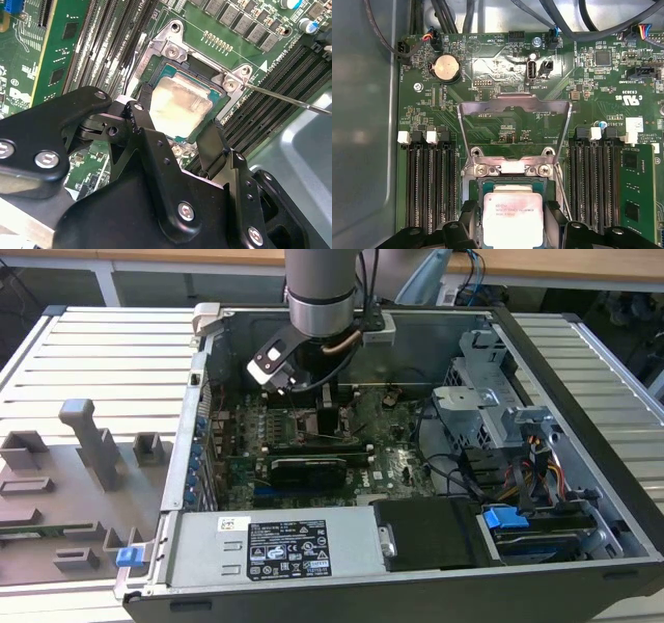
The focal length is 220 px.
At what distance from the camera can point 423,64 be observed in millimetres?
172

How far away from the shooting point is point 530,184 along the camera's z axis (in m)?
0.156

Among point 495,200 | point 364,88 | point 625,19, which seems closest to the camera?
point 364,88

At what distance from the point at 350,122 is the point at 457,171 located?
78mm

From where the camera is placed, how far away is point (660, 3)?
15.3 cm

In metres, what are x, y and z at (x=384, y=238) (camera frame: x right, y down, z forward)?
(-0.082, 0.083, 0.155)

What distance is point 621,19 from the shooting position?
18.3cm

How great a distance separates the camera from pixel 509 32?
16.7 cm

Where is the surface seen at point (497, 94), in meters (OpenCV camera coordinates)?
(-0.001, -0.022, 0.157)

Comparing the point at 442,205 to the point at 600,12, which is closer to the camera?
the point at 442,205

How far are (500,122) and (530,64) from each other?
0.049 m

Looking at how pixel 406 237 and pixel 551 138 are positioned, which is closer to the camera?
pixel 406 237

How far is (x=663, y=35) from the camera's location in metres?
0.168

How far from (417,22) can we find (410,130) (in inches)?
3.86

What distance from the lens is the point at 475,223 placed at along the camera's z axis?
0.449 feet

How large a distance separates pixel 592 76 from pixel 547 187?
0.093 metres

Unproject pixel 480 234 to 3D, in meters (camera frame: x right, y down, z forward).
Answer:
(-0.013, 0.081, 0.158)

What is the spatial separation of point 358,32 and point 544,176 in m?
0.154

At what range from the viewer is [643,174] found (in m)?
0.134

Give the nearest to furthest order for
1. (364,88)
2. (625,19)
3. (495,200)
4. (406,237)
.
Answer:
(406,237), (364,88), (495,200), (625,19)

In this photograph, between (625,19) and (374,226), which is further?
(625,19)

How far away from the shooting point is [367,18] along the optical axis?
0.138m

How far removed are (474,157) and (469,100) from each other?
0.044m
